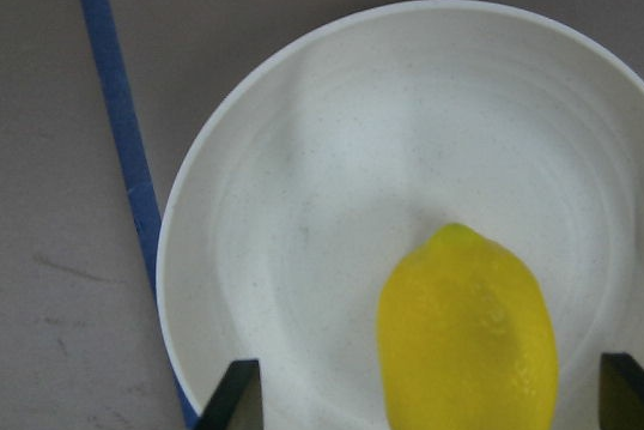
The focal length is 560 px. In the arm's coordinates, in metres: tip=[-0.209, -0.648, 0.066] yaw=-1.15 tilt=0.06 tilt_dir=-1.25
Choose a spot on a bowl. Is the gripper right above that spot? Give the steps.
Bowl: at (408, 119)
Spot straight below the gripper: (420, 346)
Gap right in the image ≈ 0.001 m
Gap up in the image ≈ 0.069 m
Image right, in the arm's axes = (cos(yaw), sin(yaw)) = (cos(-1.15), sin(-1.15)) = (0.408, -0.913)
Image up, in the arm's axes = (-sin(yaw), cos(yaw)) = (0.913, 0.408)
Move = gap right × image right + gap up × image up = 0.001 × (0.408, -0.913) + 0.069 × (0.913, 0.408) = (0.063, 0.027) m
Goal = tip + move = (-0.209, -0.648) + (0.063, 0.027) = (-0.146, -0.621) m
Distance to move = √(0.063² + 0.027²) = 0.069 m
Lined up (within 0.02 m)? 0.069 ≥ 0.02, so no
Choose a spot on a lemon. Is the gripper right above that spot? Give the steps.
Lemon: at (467, 346)
Spot straight below the gripper: (420, 346)
Gap right in the image ≈ 0.013 m
Gap up in the image ≈ 0.002 m
Image right, in the arm's axes = (cos(yaw), sin(yaw)) = (cos(-1.15), sin(-1.15)) = (0.408, -0.913)
Image up, in the arm's axes = (-sin(yaw), cos(yaw)) = (0.913, 0.408)
Move = gap right × image right + gap up × image up = 0.013 × (0.408, -0.913) + 0.002 × (0.913, 0.408) = (0.007, -0.011) m
Goal = tip + move = (-0.209, -0.648) + (0.007, -0.011) = (-0.202, -0.659) m
Distance to move = √(0.007² + (-0.011)²) = 0.013 m
Lined up (within 0.02 m)? 0.013 < 0.02, so yes
